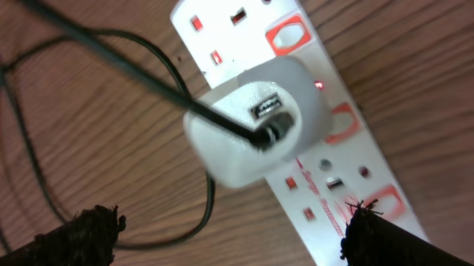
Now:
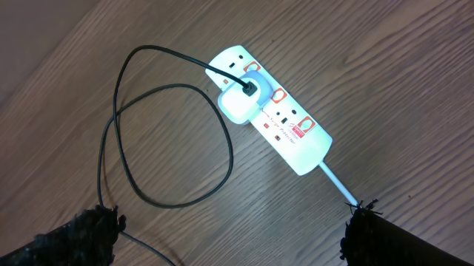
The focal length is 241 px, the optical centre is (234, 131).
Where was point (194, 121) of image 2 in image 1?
[149, 117]
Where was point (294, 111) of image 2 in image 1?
[365, 172]
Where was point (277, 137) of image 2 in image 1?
[308, 213]
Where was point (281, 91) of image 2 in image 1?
[348, 113]
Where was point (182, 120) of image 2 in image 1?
[127, 110]
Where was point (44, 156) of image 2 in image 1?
out of view
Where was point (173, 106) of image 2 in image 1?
[111, 77]
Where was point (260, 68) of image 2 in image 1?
[309, 38]
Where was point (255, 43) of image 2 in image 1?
out of view
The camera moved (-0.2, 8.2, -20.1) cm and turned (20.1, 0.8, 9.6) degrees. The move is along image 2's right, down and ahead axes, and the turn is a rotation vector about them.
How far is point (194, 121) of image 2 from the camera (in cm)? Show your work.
Same point in image 1: (149, 117)
Lens distortion: small
With the camera's turn undone = (149, 117) rotated by (-20.1, -0.8, -9.6) degrees = (147, 219)
Shift in y = 219 - 121 = 98 px
Pixels from centre = 219 - 131 = 88 px
Depth = (focal length * move down - pixels from centre * move ahead) / shift = (241 * 8.2 - 88 * (-20.1)) / 98 = (1976.2 - (-1768.8)) / 98 = 3745 / 98 = 38.2 cm
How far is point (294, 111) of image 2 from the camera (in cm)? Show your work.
Same point in image 1: (365, 172)
Lens distortion: small
With the camera's turn undone = (365, 172) rotated by (-20.1, -0.8, -9.6) degrees = (388, 241)
Shift in y = 241 - 111 = 130 px
Pixels from centre = 241 - 131 = 110 px
Depth = (focal length * move down - pixels from centre * move ahead) / shift = (241 * 8.2 - 110 * (-20.1)) / 130 = (1976.2 - (-2211)) / 130 = 4187.2 / 130 = 32.2 cm
